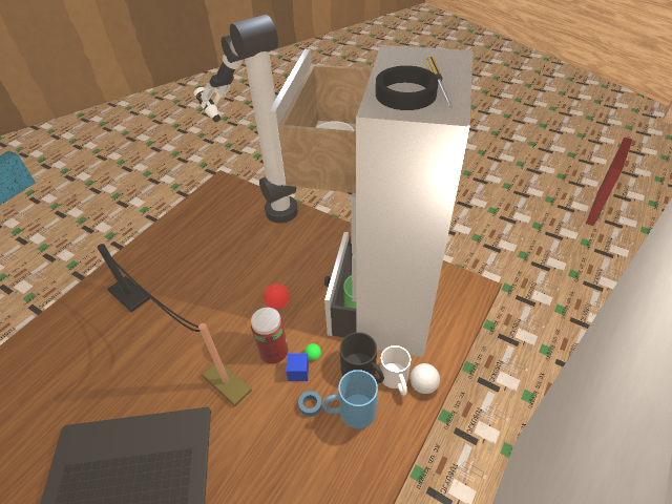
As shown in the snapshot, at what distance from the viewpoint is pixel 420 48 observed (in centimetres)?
84.6

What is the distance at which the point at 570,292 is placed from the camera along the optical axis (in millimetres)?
2294

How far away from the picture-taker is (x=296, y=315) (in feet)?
4.057

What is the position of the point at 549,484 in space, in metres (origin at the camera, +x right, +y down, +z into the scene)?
(0.401, 0.436, 0.878)

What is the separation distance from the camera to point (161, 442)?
1.008 m

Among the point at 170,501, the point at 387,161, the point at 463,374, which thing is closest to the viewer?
the point at 387,161

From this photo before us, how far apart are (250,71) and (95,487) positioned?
3.205 feet

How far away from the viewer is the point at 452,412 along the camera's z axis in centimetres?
190.5

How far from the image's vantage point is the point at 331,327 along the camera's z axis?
1.150m

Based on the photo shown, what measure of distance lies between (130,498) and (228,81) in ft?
4.225

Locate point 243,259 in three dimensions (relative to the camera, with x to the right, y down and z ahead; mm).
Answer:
(-274, 23, 1379)

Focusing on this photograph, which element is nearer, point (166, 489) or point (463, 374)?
point (166, 489)

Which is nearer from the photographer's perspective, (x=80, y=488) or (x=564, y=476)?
(x=564, y=476)

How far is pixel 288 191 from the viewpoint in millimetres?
1415

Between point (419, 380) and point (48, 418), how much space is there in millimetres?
845

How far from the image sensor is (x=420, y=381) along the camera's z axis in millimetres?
1036

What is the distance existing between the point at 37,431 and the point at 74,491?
0.191 meters

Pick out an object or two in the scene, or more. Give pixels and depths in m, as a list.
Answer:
- mug (396, 362): 1.124 m
- ball (424, 378): 1.033 m
- jar (269, 335): 1.050 m
